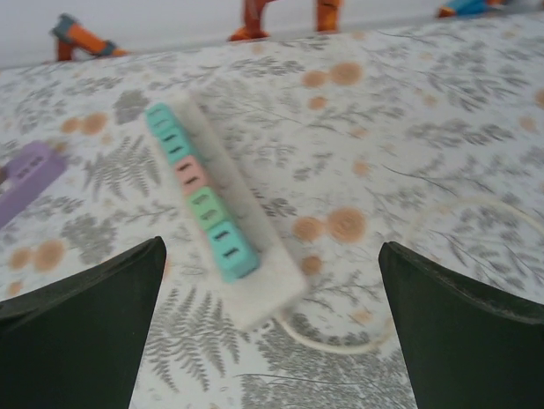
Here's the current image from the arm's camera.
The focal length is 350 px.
[request] depth of pixel (319, 273)
[reply] Maybe 13.6 inches.
[request] depth of pixel (371, 341)
[reply] Maybe 12.2 inches.
[request] depth of pixel (442, 33)
[reply] Maybe 16.8 inches.
[request] depth of pixel (95, 65)
[reply] Maybe 21.8 inches.
[request] depth of pixel (504, 380)
[reply] Maybe 2.7 inches.
[request] depth of pixel (99, 345)
[reply] Maybe 3.8 inches.
[request] How much distance separates the camera from pixel (42, 345)?
[reply] Roughly 2.9 inches.
[request] If I drew a straight line from pixel (42, 345) to pixel (504, 380), how long would it be?
[reply] approx 3.7 inches
